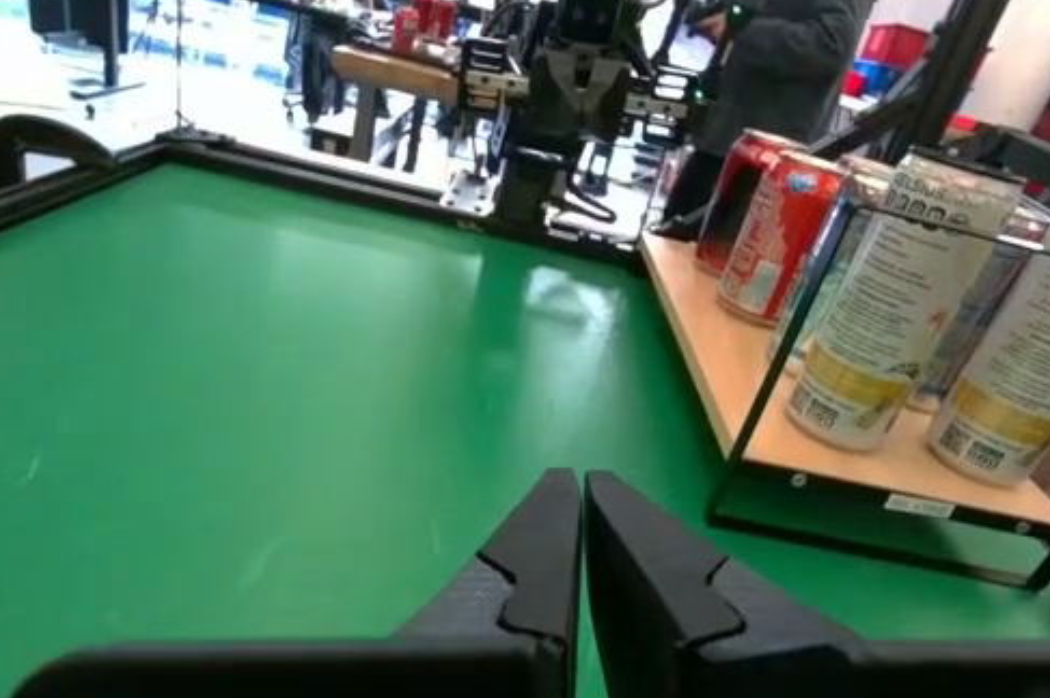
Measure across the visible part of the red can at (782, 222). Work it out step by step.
Real size ≈ 12.2 cm
Opposite edges: (739, 315), (812, 159)
Size in pixels = sqrt((812 - 739)^2 + (315 - 159)^2) = 172 px
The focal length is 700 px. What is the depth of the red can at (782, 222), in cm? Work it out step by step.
Depth = focal length * real size / size in pixels = 700 * 12.2 / 172 = 49.7 cm
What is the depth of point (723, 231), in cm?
61.3
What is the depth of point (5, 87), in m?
2.926
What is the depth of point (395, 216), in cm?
68.4
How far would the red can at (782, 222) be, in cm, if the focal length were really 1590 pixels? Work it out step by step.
Depth = focal length * real size / size in pixels = 1590 * 12.2 / 172 = 112.8 cm
